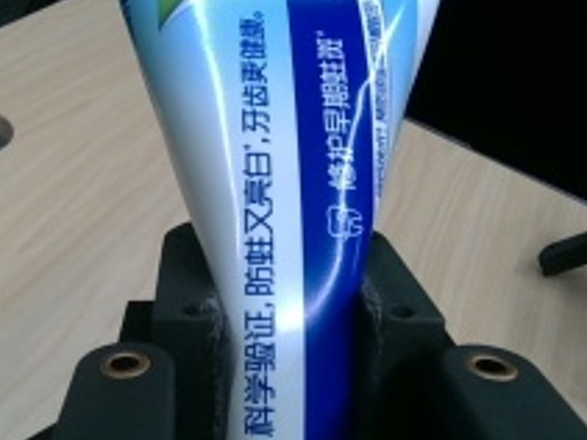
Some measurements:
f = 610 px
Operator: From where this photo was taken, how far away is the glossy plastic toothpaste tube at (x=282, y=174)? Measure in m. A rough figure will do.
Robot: 0.08
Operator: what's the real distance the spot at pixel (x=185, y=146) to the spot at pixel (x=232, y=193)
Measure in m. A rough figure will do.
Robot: 0.01
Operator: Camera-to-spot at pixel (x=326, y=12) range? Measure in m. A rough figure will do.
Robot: 0.08
